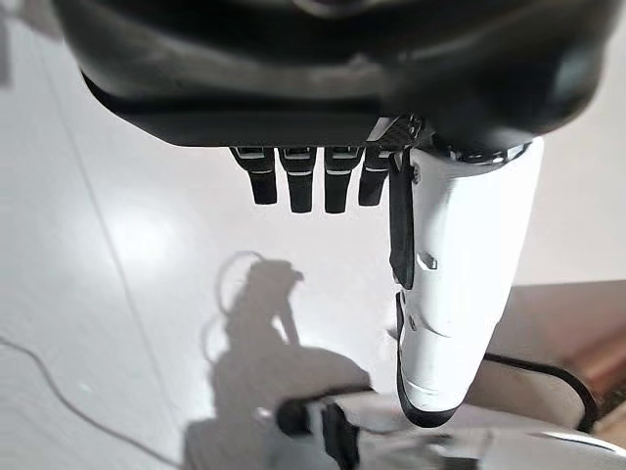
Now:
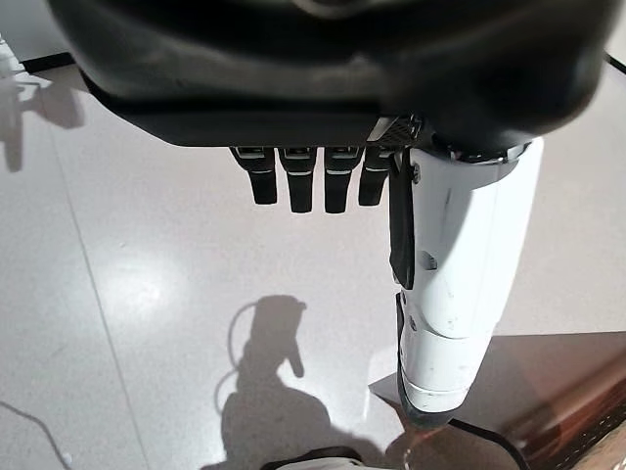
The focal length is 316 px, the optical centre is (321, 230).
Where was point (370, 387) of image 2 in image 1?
[386, 331]
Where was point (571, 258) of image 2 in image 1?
[598, 212]
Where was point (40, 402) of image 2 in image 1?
[50, 332]
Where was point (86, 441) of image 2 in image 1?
[101, 371]
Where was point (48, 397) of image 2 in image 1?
[58, 327]
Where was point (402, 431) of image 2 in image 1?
hidden
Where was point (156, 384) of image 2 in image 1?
[170, 318]
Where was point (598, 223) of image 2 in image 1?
out of view
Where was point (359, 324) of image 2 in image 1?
[378, 268]
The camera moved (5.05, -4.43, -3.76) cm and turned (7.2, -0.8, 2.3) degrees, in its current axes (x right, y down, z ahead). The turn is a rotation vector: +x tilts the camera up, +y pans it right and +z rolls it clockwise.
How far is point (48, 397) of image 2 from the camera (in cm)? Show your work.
Match in image 1: (58, 327)
Lens distortion: small
With the camera's turn undone = (58, 327) rotated by (-7.2, 0.8, -2.3) degrees = (57, 382)
Shift in y = 382 - 397 = -15 px
Pixels from centre = 382 - 230 = 152 px
Depth = (focal length × move down - pixels from centre × move ahead) / shift = (316 × (-4.43) - 152 × (-3.76)) / (-15) = (-1399.88 - (-571.52)) / (-15) = -828.36 / (-15) = 55.2 cm
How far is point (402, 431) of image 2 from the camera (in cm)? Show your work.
Match in image 1: hidden, so can't triangulate
Estimated depth ≈ 58.8 cm
